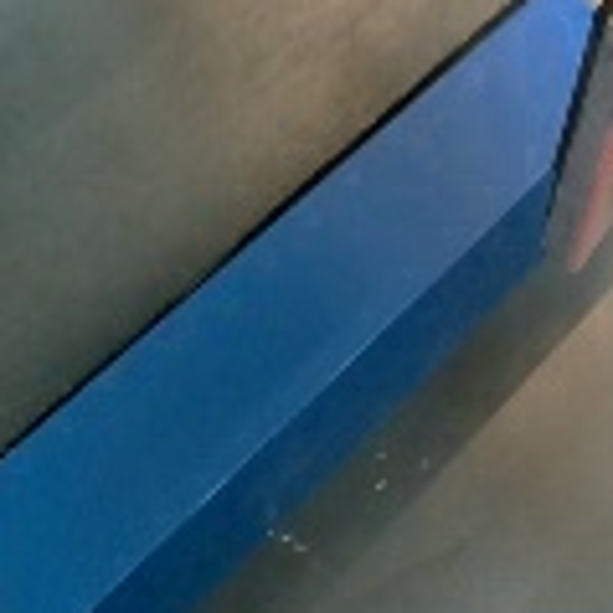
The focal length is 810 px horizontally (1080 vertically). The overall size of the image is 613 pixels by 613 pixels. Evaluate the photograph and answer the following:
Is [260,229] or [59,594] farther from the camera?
[260,229]

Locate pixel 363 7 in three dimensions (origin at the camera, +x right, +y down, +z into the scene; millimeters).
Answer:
(18, -72, 252)

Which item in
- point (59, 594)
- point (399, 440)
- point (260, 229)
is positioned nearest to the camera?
point (59, 594)

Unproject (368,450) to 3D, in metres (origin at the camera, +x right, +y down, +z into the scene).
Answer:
(0.017, 0.029, 0.226)

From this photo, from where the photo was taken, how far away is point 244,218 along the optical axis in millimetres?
245

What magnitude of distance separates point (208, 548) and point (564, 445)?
0.096 m

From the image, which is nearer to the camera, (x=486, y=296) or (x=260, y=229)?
(x=486, y=296)

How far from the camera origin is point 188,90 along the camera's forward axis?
0.236 metres

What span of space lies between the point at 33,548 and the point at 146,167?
0.282ft

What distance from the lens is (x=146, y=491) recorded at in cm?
18.9

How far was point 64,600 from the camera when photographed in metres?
0.182

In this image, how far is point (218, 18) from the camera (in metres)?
0.237

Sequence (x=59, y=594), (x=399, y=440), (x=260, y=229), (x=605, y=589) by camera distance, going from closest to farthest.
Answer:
1. (x=59, y=594)
2. (x=605, y=589)
3. (x=399, y=440)
4. (x=260, y=229)

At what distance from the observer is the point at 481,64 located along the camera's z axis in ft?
0.740

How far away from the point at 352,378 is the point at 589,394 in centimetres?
7.1

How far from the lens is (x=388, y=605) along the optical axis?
0.687 feet

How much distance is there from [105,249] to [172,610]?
3.01 inches

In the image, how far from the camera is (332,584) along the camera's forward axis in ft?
0.699

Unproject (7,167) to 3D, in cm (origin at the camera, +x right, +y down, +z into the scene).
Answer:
(-8.1, -2.9, 22.2)

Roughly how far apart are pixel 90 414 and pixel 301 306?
2.13 inches

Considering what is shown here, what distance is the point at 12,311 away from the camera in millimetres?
226

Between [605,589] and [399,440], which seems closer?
[605,589]
